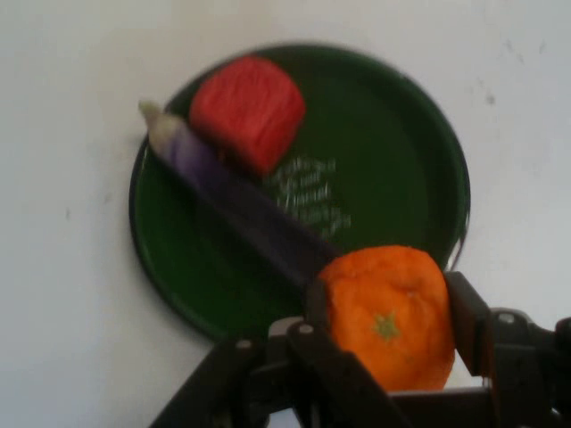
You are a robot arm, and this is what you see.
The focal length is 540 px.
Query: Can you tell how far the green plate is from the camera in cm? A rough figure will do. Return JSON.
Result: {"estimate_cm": 38}
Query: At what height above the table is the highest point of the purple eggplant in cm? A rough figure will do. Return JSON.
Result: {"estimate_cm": 4}
